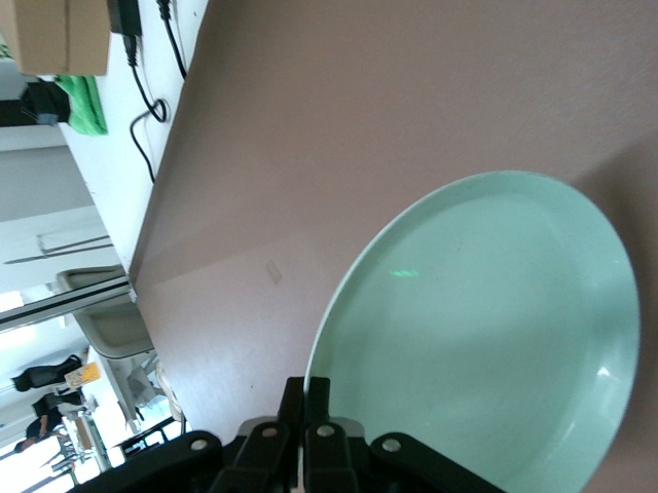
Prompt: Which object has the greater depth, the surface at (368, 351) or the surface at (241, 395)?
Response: the surface at (241, 395)

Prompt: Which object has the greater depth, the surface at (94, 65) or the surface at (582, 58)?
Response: the surface at (94, 65)

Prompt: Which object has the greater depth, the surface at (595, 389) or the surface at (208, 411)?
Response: the surface at (208, 411)

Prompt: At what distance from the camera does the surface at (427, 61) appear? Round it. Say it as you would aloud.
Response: twenty-six centimetres

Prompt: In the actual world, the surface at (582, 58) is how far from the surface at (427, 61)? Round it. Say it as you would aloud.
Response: nine centimetres

